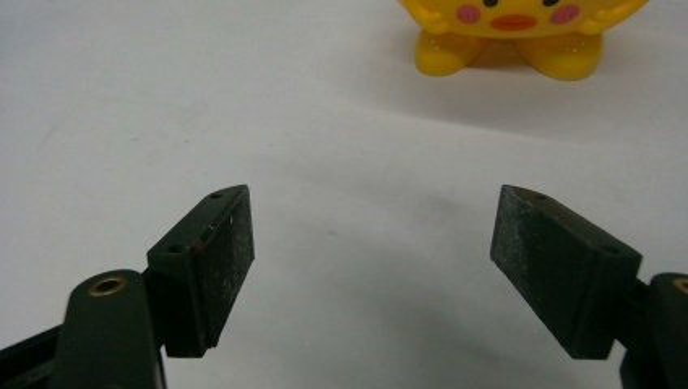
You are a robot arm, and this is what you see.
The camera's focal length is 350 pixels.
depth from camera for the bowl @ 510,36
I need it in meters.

The camera is 0.150 meters from the bowl @ 510,36.

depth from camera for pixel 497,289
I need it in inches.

5.0 inches or so.

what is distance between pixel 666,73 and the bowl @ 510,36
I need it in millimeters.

They're about 78 millimeters apart.

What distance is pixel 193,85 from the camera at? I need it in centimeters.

The depth is 22.5 centimeters.

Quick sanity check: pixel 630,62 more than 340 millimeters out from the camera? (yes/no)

no

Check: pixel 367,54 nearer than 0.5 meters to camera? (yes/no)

yes

